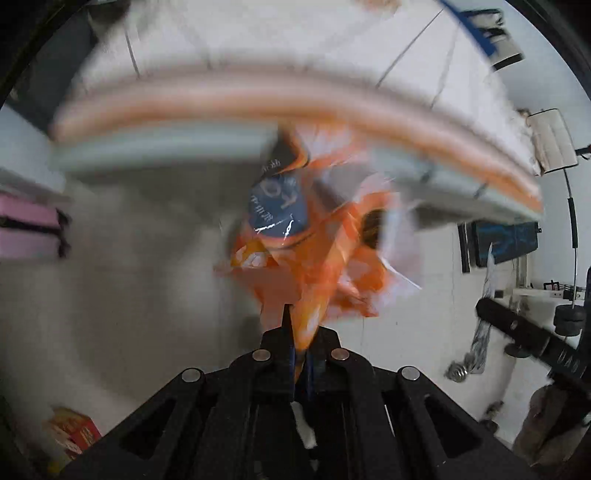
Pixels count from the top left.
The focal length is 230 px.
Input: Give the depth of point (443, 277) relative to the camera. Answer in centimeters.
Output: Looking through the camera, point (443, 277) is about 100.6 cm away.
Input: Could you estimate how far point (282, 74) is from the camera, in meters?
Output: Point (282, 74) sits 0.139 m from the camera.
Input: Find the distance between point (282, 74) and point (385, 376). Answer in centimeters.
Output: distance from point (282, 74) to point (385, 376) is roughly 20.2 cm
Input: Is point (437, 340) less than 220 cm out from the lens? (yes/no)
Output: yes
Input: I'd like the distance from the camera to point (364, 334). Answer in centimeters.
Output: The z-distance from the camera to point (364, 334) is 90.5 cm.
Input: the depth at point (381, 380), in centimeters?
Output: The range from the camera to point (381, 380) is 6.6 cm.
